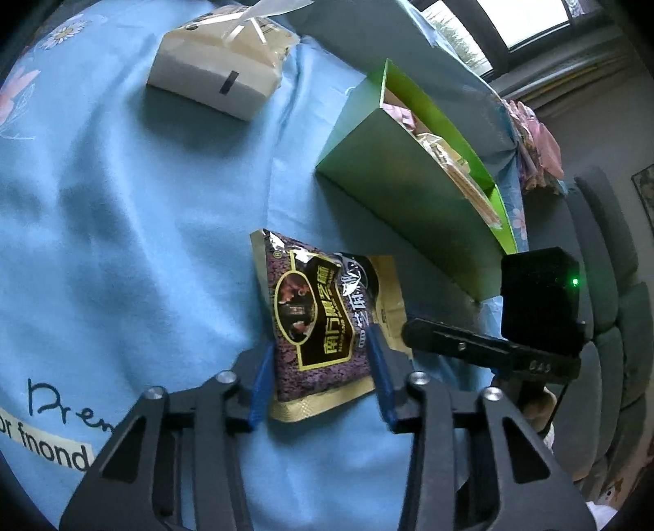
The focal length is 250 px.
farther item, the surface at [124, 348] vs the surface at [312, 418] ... surface at [312, 418]
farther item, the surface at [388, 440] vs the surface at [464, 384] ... surface at [464, 384]
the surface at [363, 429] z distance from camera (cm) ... 13
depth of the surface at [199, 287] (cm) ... 10
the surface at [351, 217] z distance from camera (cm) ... 19
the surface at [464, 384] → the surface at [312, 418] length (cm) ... 19
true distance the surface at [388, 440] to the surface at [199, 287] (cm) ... 15
